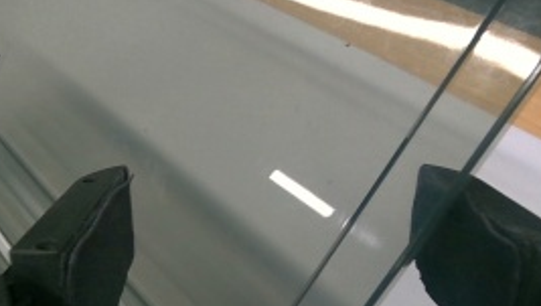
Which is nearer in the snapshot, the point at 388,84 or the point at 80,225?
the point at 80,225

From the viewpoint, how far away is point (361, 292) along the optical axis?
154 millimetres

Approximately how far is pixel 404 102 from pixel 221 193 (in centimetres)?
9.8

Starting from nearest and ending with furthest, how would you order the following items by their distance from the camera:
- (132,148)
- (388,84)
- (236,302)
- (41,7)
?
(236,302) < (132,148) < (388,84) < (41,7)

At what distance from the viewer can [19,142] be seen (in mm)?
199

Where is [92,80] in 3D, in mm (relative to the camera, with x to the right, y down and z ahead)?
(-95, -39, 227)

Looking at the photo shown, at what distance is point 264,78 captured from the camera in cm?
22.6

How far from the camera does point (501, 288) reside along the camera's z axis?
0.073 metres

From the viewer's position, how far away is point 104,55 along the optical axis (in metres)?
0.240

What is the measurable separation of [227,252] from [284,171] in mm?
44

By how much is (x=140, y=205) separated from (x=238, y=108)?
0.067 meters

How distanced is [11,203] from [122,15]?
0.461 feet

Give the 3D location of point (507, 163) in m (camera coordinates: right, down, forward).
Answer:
(0.098, 0.004, 0.190)

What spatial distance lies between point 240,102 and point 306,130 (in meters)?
0.037

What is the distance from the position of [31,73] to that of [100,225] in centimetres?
19.2

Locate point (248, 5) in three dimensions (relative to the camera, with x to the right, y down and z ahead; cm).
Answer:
(-1.4, -8.9, 26.9)

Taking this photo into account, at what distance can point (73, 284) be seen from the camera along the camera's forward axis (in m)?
0.066

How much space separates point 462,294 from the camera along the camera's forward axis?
0.083 meters

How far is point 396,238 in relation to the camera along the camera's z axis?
0.168 meters

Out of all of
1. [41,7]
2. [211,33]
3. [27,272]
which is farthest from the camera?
[41,7]

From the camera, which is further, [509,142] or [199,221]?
[509,142]

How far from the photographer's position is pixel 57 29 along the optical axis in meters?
0.257
